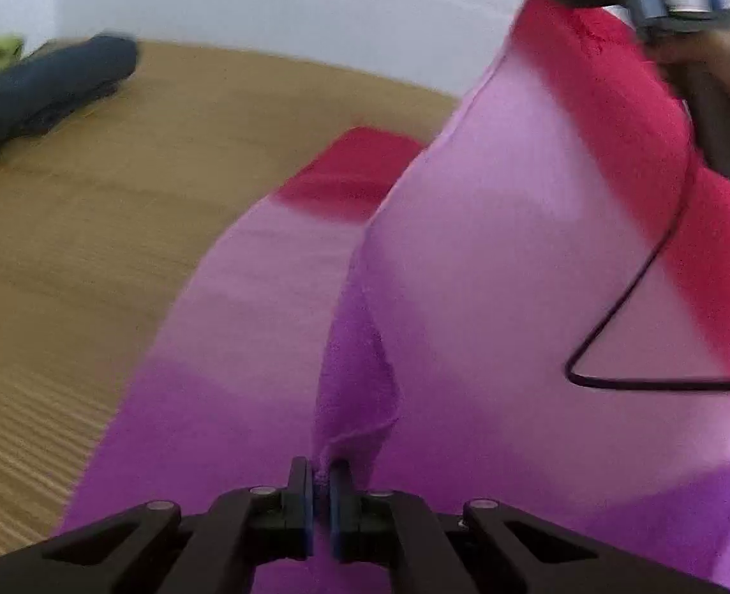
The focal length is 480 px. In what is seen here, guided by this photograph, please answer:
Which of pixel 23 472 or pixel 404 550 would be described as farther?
pixel 23 472

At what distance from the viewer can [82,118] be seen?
1.564 ft

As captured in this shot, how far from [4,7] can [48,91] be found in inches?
17.72

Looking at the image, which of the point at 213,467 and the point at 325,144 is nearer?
the point at 213,467

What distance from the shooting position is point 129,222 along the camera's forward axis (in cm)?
35.3

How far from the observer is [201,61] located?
66.6 centimetres

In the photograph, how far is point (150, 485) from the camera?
0.688ft

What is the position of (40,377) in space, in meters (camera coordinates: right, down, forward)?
(-0.195, 0.045, 0.237)

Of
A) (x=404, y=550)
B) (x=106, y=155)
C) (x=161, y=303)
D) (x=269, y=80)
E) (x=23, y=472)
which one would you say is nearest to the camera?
(x=404, y=550)

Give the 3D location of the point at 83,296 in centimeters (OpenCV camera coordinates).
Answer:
(-19.3, -0.4, 28.9)

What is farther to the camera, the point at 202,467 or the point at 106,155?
the point at 106,155

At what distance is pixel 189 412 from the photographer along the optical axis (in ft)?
0.805

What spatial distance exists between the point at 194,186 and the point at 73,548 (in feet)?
1.261

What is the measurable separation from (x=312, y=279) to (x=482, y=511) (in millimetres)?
264

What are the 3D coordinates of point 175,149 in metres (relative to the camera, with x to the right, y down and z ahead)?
(-0.190, -0.156, 0.448)

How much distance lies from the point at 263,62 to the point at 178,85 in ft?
0.536

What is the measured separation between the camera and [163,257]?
1.089ft

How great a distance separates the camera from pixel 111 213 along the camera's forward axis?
0.358 m

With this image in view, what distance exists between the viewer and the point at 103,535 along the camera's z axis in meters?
0.072

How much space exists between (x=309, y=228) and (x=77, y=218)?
19.9 cm

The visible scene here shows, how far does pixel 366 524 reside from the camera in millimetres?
93

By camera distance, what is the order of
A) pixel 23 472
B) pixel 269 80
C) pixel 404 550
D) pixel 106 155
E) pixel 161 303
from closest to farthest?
pixel 404 550, pixel 23 472, pixel 161 303, pixel 106 155, pixel 269 80

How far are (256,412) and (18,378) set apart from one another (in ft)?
0.505
